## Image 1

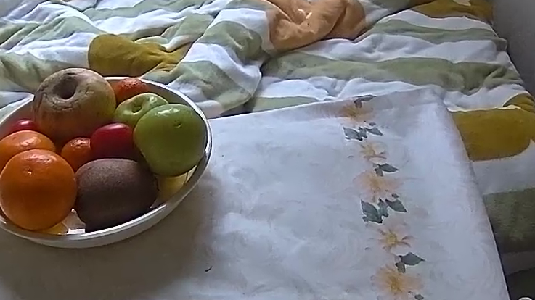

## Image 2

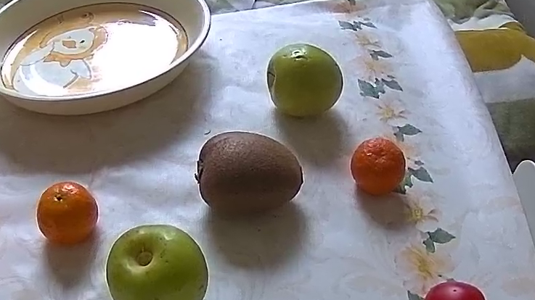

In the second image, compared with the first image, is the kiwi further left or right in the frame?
right
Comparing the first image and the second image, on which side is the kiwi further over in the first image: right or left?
left
